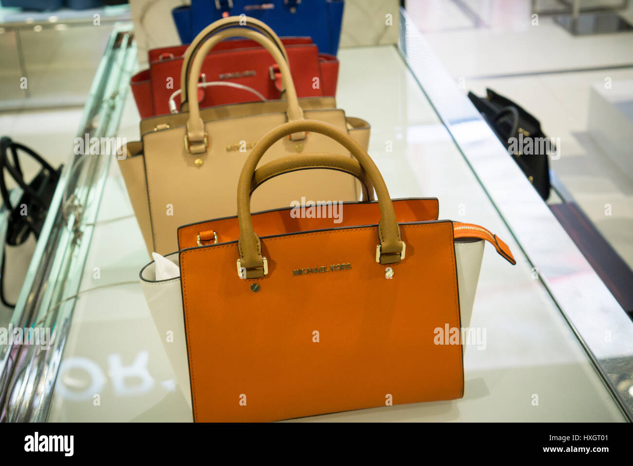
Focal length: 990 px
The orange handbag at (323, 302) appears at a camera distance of 1106 millimeters.
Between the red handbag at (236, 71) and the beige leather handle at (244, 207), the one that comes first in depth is the beige leather handle.
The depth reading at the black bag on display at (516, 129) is 1857 millimeters.
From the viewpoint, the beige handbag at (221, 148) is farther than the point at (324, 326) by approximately 209 millimeters.
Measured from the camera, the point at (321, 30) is 1929 millimeters away.
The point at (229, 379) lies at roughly 1120 millimeters from the camera.
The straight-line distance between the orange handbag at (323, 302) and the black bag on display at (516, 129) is 880 millimeters.
